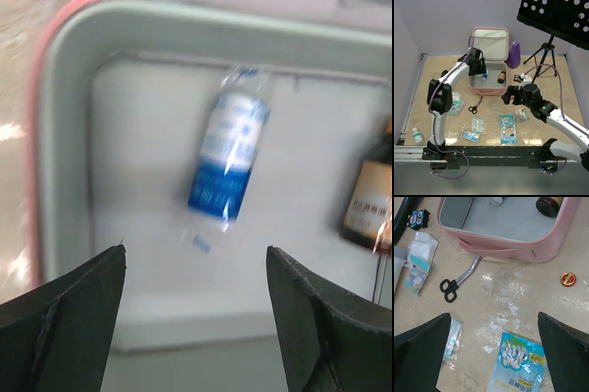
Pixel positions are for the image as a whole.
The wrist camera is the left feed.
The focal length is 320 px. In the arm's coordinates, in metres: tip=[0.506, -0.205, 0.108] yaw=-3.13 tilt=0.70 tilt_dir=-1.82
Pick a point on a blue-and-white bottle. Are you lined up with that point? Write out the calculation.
Blue-and-white bottle: at (228, 156)
Going straight down, the gripper lands at: (176, 215)
Error right in the image ≈ 0.026 m
Error up in the image ≈ 0.042 m
Image right, in the arm's axes = (cos(yaw), sin(yaw)) = (cos(-3.13), sin(-3.13)) = (-1.000, -0.012)
Image up, in the arm's axes = (-sin(yaw), cos(yaw)) = (0.012, -1.000)
Move = error right · image right + error up · image up = 0.026 · (-1.000, -0.012) + 0.042 · (0.012, -1.000) = (-0.025, -0.042) m
New position = tip + move = (0.506, -0.205) + (-0.025, -0.042) = (0.481, -0.247) m
Length of the move = √((-0.025)² + (-0.042)²) = 0.049 m
Lined up (within 0.02 m)? 0.049 ≥ 0.02, so no
